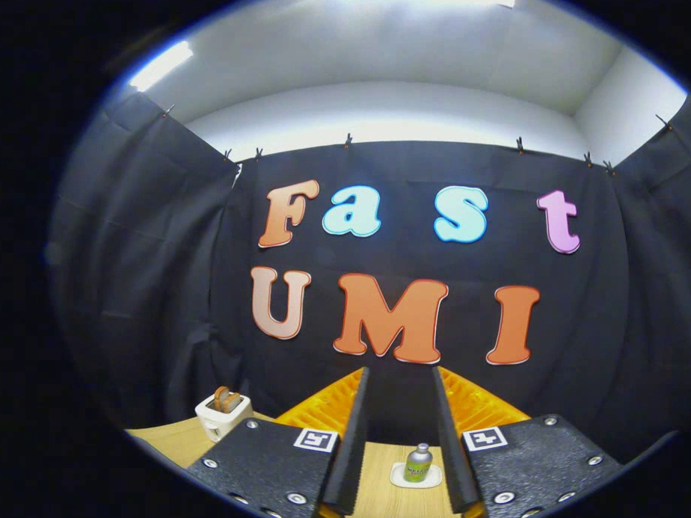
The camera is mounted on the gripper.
> Can you tell me which is farther away, the point at [490, 131] or the point at [337, 116]?
the point at [337, 116]
> distance camera the point at [264, 143]
58.5 inches
> Determine whether the point at [295, 324] is positioned at a distance of less than 24 inches from the camera. True or false?
false
> How far off is the point at [490, 228] from the point at [494, 98]?
59.1 inches
> What's the spatial distance between the point at [295, 324] and the point at [264, 143]?
54.8 inches
> how far away is the point at [490, 228] from the camera in this shot
28.9 inches
> Find the depth of the point at [494, 98].
47.6 inches
